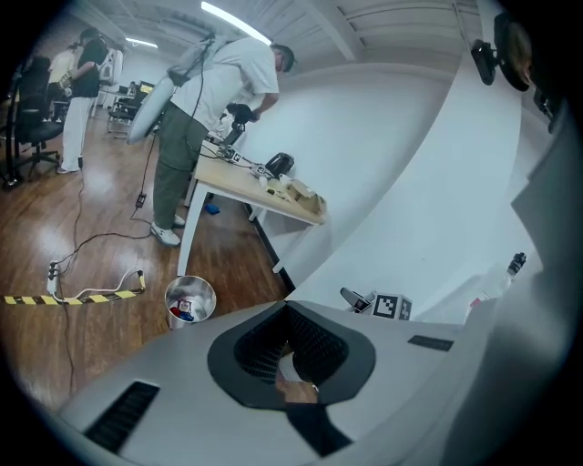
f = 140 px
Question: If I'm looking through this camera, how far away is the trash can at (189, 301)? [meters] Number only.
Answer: 0.703

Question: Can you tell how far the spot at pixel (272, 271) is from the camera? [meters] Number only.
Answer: 1.431

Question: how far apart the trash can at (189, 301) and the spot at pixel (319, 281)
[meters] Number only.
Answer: 0.851

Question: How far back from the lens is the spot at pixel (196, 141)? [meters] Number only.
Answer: 0.621

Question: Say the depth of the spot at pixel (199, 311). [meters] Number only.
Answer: 0.706

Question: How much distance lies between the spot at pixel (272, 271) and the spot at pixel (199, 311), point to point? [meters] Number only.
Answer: 0.826

